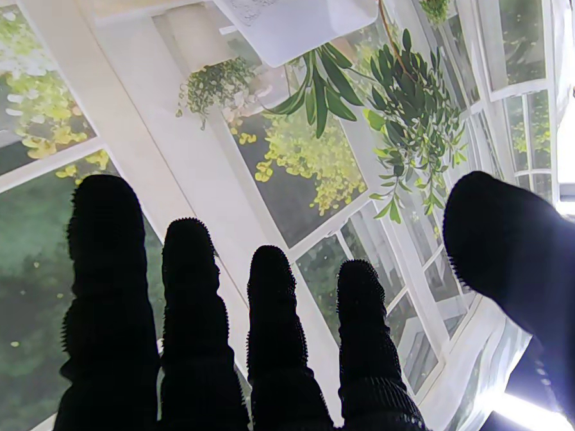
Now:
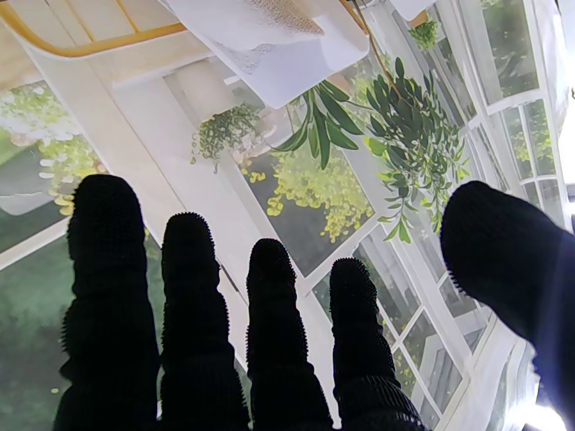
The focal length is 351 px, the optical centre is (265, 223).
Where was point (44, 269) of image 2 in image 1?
[7, 215]
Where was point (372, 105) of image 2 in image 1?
[374, 76]
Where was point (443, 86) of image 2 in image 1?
[450, 65]
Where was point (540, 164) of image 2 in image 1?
[536, 157]
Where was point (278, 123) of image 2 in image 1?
[274, 84]
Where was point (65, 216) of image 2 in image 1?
[33, 161]
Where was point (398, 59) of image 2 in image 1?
[406, 31]
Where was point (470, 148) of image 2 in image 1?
[470, 133]
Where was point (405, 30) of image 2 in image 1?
[416, 1]
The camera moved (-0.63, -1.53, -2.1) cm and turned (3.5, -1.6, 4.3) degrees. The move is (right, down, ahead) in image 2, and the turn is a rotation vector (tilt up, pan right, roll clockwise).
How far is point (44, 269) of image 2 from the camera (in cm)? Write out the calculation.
Same point in image 1: (7, 215)
Lens distortion: small
With the camera's turn undone = (7, 215) rotated by (-3.5, 1.6, -4.3) degrees = (22, 255)
Parallax in x = 22 − 44 = -22 px
Pixels from centre = 22 − 265 = -243 px
Depth = (focal length × move right − pixels from centre × move ahead) ÷ parallax = (351 × (-0.63) − (-243) × (-2.1)) ÷ (-22) = (-221.13 − 510.3) ÷ (-22) = -731.43 ÷ (-22) = 33.2 cm
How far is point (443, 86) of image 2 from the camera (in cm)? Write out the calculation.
Same point in image 1: (450, 65)
Lens distortion: small
With the camera's turn undone = (450, 65) rotated by (-3.5, 1.6, -4.3) degrees = (446, 75)
Parallax in y = 75 − 86 = -11 px
Pixels from centre = 75 − 223 = -148 px
Depth = (focal length × move down − pixels from centre × move ahead) ÷ parallax = (351 × (-1.53) − (-148) × (-2.1)) ÷ (-11) = (-537.03 − 310.8) ÷ (-11) = -847.83 ÷ (-11) = 77.1 cm
